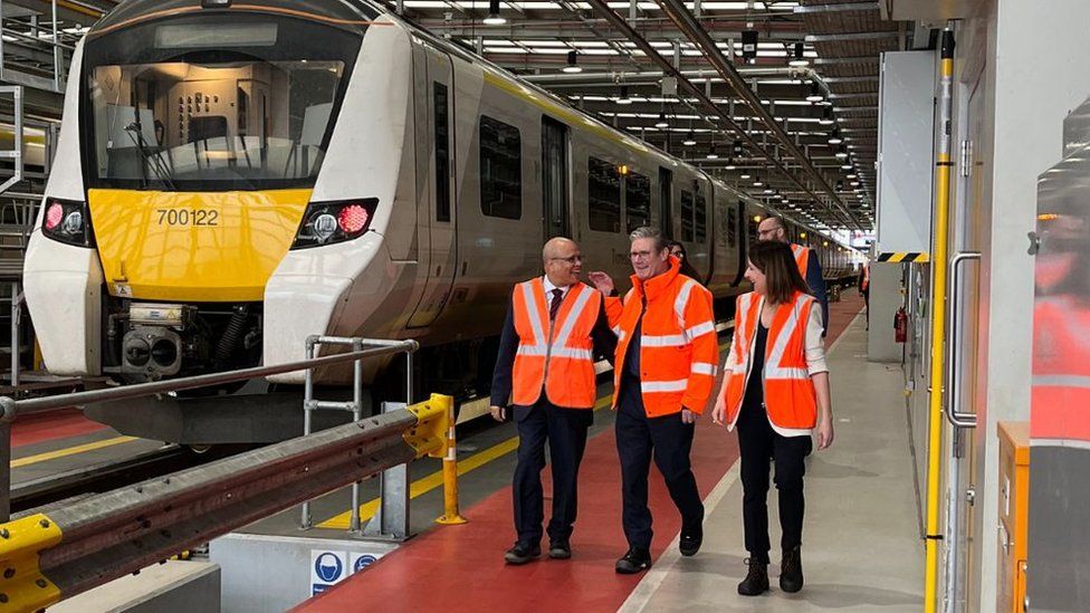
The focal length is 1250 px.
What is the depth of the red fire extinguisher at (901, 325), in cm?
1310.9
